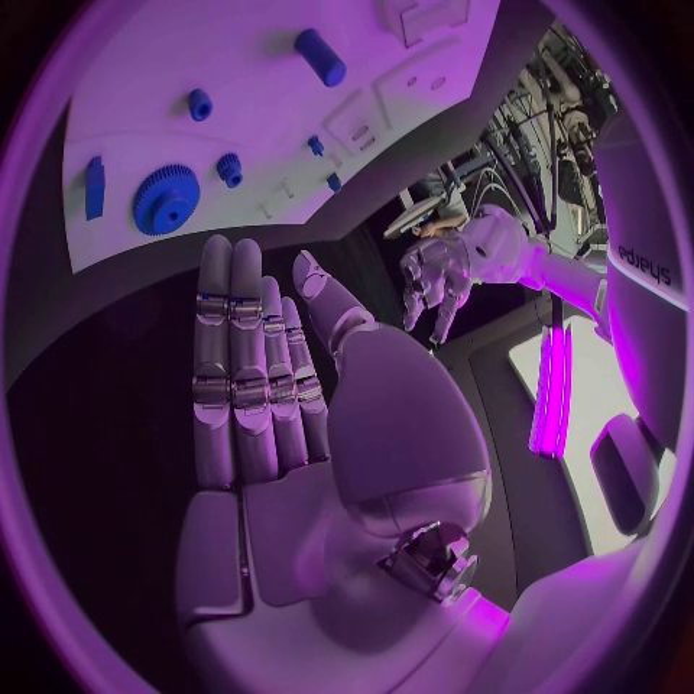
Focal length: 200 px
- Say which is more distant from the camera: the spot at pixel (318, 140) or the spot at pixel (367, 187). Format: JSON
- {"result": "spot at pixel (367, 187)"}
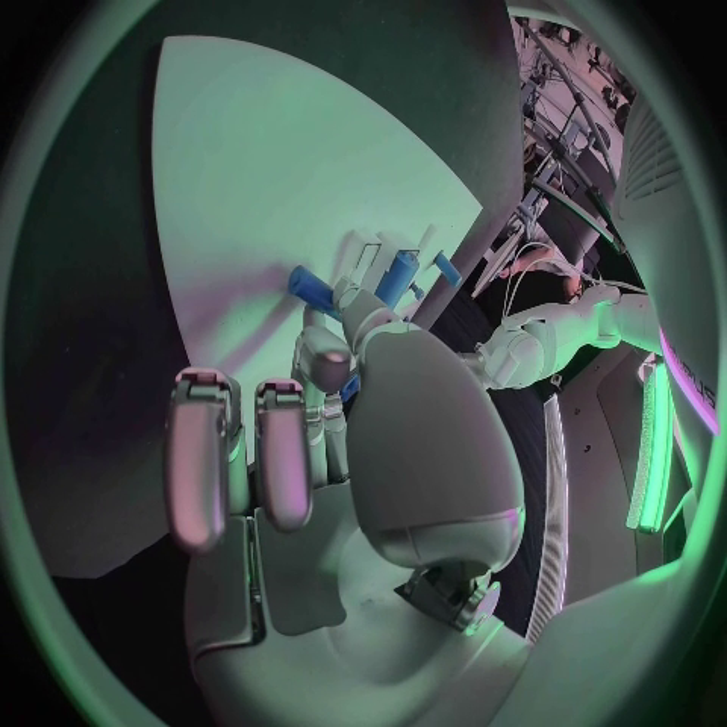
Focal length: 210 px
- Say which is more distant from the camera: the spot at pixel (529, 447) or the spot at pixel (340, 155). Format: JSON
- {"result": "spot at pixel (529, 447)"}
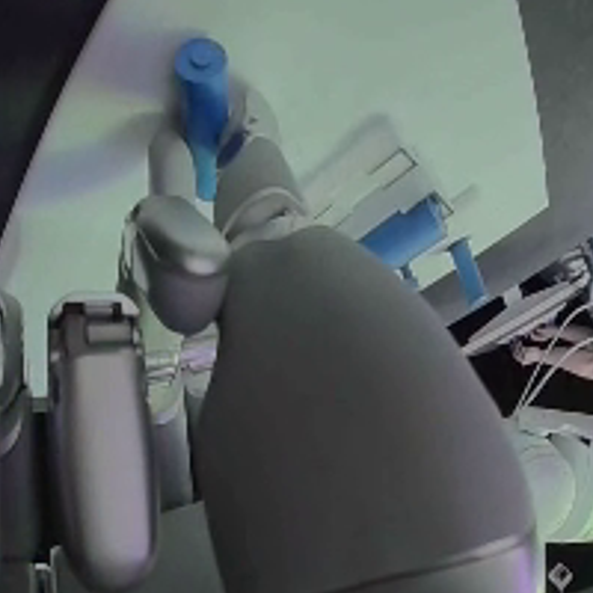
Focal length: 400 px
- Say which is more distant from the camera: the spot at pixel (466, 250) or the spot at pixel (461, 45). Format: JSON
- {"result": "spot at pixel (466, 250)"}
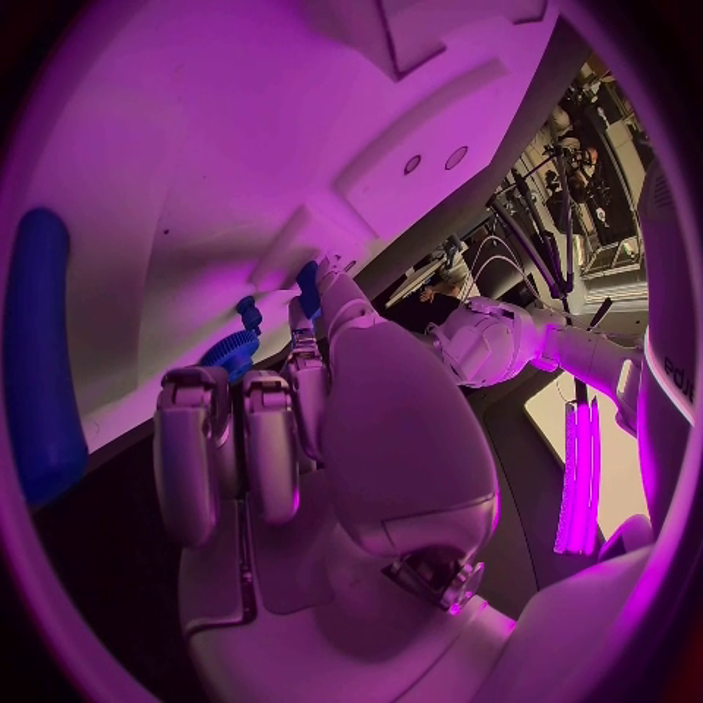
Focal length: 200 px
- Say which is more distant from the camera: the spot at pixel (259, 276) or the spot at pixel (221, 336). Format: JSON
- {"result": "spot at pixel (221, 336)"}
